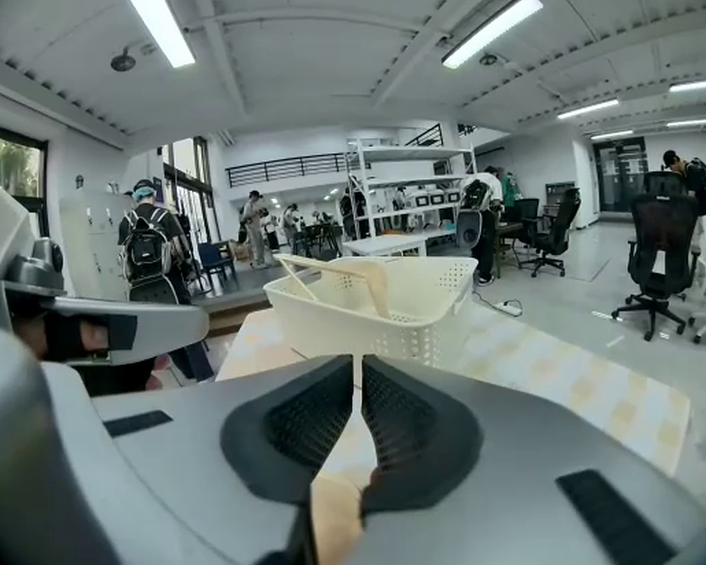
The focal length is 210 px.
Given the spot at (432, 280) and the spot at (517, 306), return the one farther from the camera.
The spot at (517, 306).

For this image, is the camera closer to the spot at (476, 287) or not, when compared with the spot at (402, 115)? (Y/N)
Y.

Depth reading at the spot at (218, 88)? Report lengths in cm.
Around 156cm.

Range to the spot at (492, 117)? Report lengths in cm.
Around 301cm.

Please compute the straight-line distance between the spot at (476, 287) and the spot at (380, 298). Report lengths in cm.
Around 240cm.

